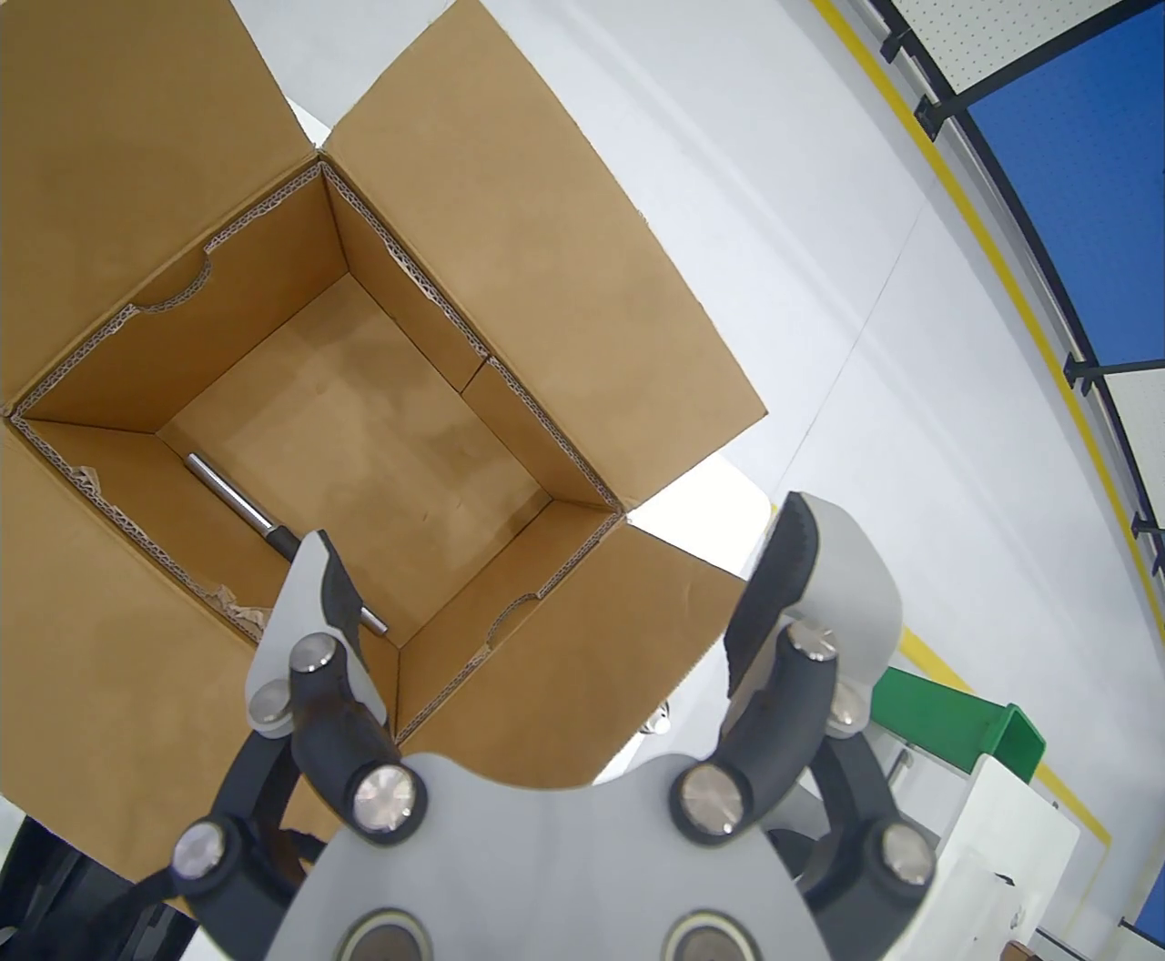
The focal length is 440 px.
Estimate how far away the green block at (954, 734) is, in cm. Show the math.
Actual size: about 21.5 cm
Edges: (946, 762), (967, 693)
Apparent size = sqrt((967 - 946)^2 + (762 - 693)^2) = 72 px
Distance from the camera = focal length * actual size / apparent size = 440 * 21.5 / 72 = 131.4 cm
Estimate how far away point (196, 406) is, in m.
0.36
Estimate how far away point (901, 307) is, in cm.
150.9
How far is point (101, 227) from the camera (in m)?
0.20
